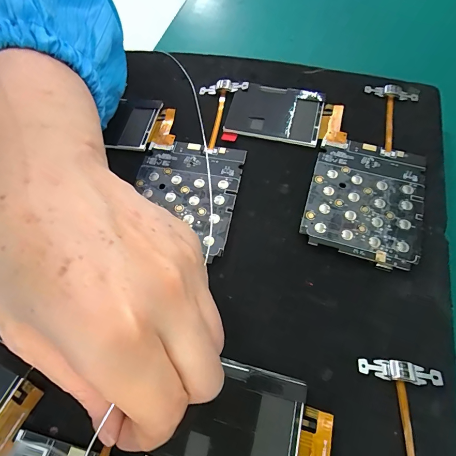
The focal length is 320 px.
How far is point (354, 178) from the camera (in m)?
0.19
